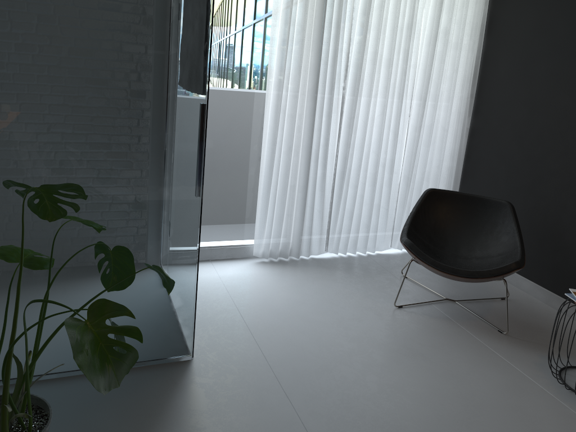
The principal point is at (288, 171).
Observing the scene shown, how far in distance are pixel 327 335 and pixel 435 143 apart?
2.00 metres

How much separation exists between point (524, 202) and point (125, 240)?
2881mm

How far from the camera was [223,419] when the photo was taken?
2092 mm

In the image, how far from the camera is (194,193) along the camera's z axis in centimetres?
229

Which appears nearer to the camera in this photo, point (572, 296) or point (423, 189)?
point (572, 296)

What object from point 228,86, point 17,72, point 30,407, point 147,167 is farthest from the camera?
point 228,86

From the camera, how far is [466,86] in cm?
407

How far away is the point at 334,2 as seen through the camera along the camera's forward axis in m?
3.51

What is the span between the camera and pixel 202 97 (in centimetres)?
221

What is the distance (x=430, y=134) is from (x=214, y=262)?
2.00m

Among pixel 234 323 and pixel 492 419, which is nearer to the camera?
pixel 492 419

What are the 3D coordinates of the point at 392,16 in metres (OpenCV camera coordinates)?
(0.78, -1.16, 3.71)

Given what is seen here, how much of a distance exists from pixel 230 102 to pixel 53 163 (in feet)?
5.45

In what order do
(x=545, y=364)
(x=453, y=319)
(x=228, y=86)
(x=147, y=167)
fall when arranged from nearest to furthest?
(x=147, y=167)
(x=545, y=364)
(x=453, y=319)
(x=228, y=86)

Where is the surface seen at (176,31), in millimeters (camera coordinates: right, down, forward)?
(-470, -591, 2100)

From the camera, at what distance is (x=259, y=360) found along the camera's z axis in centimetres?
253

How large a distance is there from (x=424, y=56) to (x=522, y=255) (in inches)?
66.3

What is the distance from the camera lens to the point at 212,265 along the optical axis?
363 centimetres

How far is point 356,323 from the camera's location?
299 centimetres

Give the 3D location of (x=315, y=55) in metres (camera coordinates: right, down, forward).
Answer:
(0.20, -0.83, 3.56)

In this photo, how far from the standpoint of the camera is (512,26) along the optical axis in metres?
3.80

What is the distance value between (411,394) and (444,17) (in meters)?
2.82
